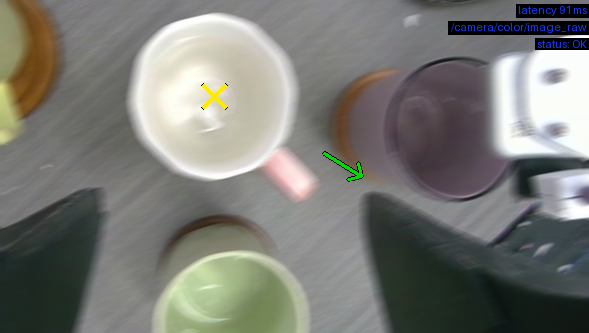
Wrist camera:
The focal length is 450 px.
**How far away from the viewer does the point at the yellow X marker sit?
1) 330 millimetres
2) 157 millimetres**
1

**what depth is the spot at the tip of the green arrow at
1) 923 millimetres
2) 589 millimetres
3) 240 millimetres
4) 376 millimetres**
4

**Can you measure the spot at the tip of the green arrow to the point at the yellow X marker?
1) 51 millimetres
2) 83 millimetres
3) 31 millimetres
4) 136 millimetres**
4

